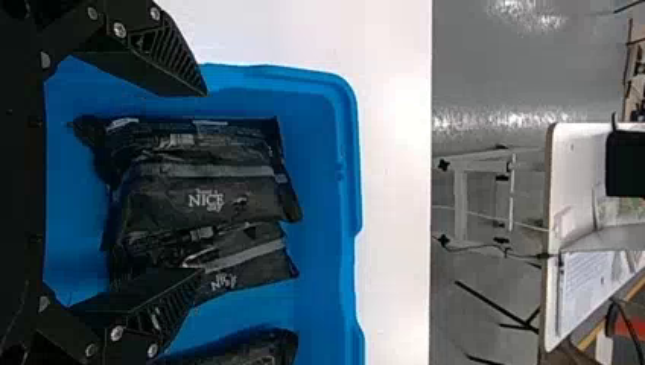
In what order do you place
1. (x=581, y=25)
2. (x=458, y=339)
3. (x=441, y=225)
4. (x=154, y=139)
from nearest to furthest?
1. (x=154, y=139)
2. (x=441, y=225)
3. (x=458, y=339)
4. (x=581, y=25)

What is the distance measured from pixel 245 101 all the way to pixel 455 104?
171.5cm

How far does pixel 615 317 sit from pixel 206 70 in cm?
500.1

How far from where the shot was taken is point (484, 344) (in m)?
2.112

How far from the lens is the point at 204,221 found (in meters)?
0.212

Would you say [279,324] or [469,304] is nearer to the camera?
[279,324]

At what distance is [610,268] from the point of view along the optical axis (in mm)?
1084

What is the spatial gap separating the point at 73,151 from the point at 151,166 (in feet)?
0.193

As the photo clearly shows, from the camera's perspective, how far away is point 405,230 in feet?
1.327

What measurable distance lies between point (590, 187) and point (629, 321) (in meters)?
1.211

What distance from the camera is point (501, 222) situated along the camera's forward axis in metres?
2.057

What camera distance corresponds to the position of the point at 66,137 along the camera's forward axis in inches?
7.93

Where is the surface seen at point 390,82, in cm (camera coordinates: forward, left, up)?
(36.8, -7.5, 11.0)

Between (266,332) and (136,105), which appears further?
(266,332)

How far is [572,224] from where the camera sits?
866 mm

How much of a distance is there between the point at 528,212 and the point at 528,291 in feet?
2.004

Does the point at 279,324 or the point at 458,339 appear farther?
the point at 458,339

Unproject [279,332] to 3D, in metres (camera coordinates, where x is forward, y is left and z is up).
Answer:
(0.282, 0.038, -0.130)

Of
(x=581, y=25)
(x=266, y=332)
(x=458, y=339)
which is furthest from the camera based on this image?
(x=581, y=25)

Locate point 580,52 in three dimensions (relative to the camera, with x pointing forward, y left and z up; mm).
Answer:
(2587, -2043, 1025)

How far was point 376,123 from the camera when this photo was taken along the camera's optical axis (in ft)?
1.186

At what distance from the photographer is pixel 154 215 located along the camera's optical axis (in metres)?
0.194

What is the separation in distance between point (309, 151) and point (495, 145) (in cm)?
204.1
